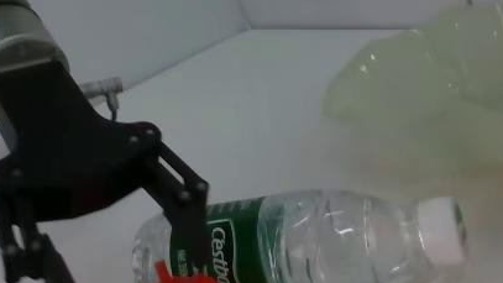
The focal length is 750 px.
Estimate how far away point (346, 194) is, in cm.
40.5
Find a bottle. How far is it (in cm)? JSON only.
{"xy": [328, 241], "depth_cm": 39.8}
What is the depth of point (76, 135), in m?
0.38
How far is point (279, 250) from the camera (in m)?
0.40
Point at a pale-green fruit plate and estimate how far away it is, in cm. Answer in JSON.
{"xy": [439, 83], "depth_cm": 57.6}
